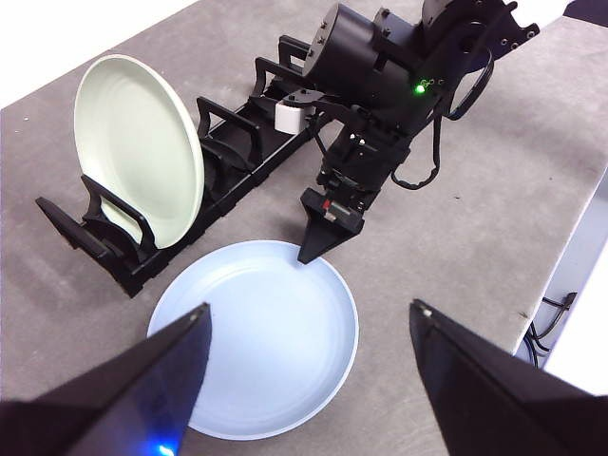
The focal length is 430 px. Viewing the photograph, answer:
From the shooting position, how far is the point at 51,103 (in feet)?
2.19

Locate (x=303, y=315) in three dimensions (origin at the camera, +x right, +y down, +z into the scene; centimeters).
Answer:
(-0.8, 8.8, 43.5)

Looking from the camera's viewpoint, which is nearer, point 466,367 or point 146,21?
point 466,367

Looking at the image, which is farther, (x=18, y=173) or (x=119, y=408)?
(x=18, y=173)

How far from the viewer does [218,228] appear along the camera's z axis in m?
0.51

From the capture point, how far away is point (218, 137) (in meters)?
0.59

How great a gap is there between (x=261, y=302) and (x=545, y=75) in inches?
22.41

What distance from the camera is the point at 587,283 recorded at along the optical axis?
1.490 ft

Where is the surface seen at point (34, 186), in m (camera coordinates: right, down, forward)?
(-0.359, -0.055, 0.563)

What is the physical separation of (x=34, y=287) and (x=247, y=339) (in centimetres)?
24.7

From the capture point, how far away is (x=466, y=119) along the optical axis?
61.7cm

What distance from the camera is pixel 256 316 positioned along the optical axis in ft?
1.44

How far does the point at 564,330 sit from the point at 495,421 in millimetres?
406

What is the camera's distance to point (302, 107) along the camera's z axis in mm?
367

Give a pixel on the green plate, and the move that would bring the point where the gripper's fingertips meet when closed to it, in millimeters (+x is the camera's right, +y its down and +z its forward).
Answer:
(140, 146), offset (-184, -115, 334)

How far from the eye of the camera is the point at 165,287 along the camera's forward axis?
1.537 ft

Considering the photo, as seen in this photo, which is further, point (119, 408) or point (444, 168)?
point (444, 168)

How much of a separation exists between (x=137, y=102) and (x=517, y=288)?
0.44 meters
